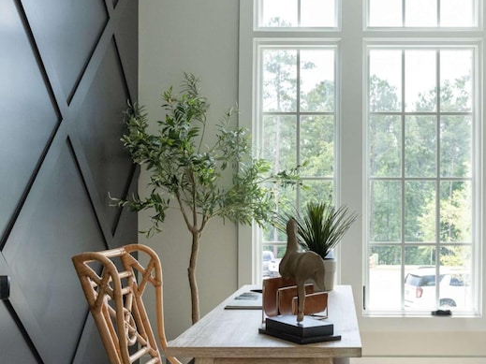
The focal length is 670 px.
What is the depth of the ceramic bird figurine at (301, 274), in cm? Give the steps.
Edges: (290, 217), (301, 320)
Real size ≈ 30.9 cm
Apparent size = √((301 - 290)² + (320 - 217)²) = 104 px
Depth = focal length × real size / apparent size = 670 × 30.9 / 104 = 199.1 cm
